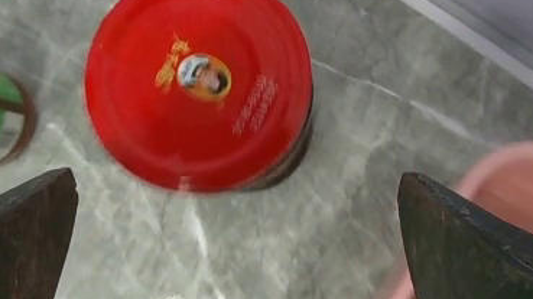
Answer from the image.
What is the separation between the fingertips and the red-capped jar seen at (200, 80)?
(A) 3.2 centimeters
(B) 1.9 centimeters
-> (A) 3.2 centimeters
